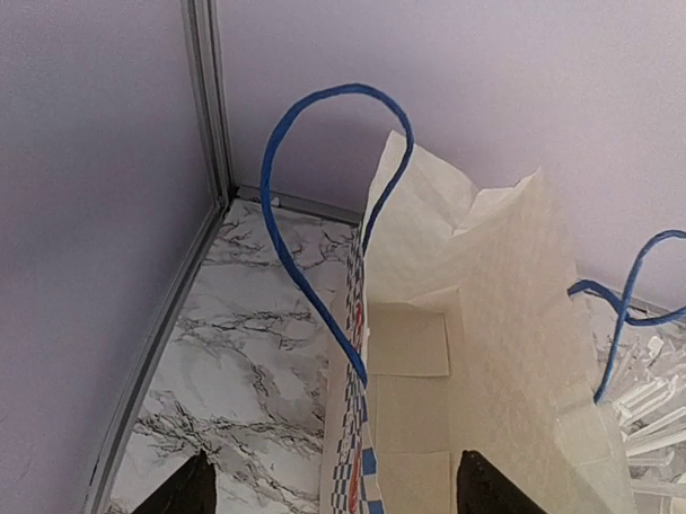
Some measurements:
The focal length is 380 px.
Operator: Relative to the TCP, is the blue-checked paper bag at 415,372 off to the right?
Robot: Yes.
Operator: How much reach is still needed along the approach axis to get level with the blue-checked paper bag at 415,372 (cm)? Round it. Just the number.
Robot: 30
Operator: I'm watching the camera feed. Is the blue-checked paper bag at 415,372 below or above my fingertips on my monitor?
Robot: Above.
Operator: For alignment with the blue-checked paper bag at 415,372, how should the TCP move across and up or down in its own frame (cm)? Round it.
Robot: 10 to the right, 21 down
